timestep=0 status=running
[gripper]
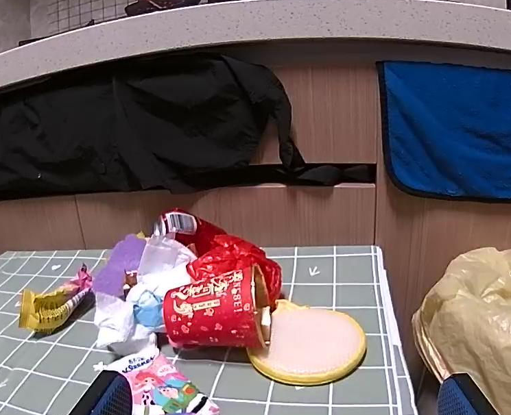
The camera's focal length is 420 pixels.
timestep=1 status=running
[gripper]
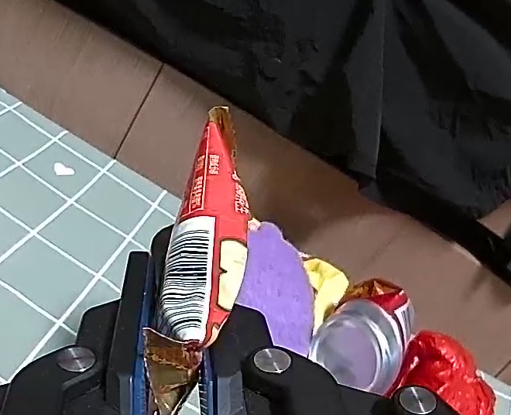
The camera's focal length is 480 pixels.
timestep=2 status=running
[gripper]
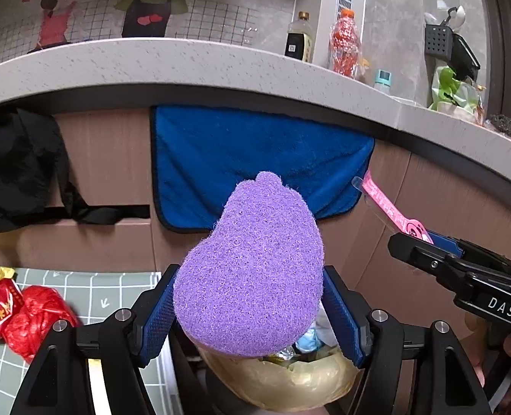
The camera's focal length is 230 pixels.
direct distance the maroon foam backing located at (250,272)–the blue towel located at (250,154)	22.6cm
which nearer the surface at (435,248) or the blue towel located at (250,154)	the surface at (435,248)
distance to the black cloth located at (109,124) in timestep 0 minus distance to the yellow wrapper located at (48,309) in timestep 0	12.4cm
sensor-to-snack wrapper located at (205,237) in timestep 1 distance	10.3cm
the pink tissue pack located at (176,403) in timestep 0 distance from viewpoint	28.0cm
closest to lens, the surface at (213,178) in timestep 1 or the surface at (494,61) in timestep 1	the surface at (213,178) in timestep 1
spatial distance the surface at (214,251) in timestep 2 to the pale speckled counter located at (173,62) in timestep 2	21.4cm
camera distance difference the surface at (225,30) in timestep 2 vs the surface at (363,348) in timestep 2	59.4cm
